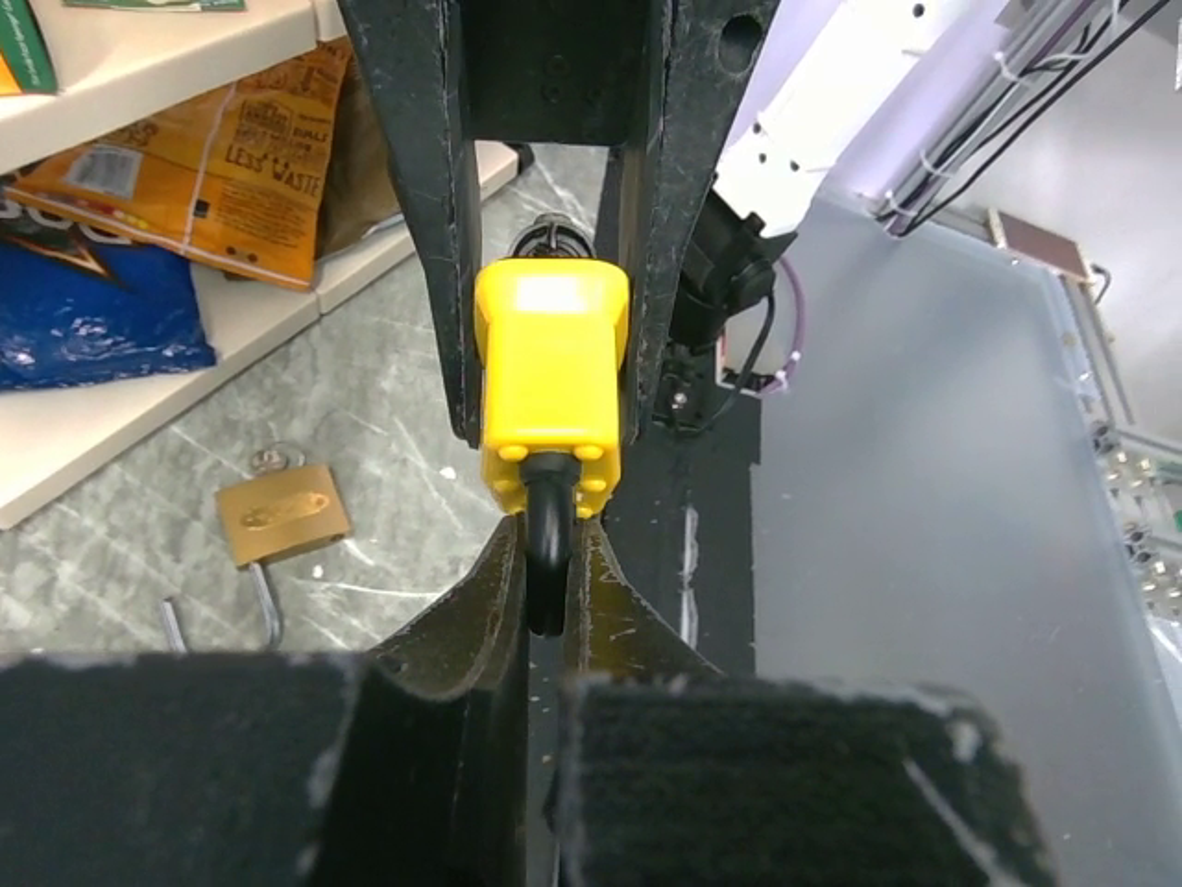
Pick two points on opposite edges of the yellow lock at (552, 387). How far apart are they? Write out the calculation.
Actual size ≈ 2.2 cm
Edges: (484, 387), (617, 387)
Size in pixels = 617 − 484 = 133 px
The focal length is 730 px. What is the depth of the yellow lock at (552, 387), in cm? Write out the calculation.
Depth = focal length × actual size ÷ size in pixels = 730 × 2.2 ÷ 133 = 12.1 cm
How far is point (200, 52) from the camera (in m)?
0.298
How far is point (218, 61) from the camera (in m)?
0.307
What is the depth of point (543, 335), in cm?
12.4
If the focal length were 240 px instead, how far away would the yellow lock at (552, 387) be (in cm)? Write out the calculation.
Depth = focal length × actual size ÷ size in pixels = 240 × 2.2 ÷ 133 = 4.0 cm
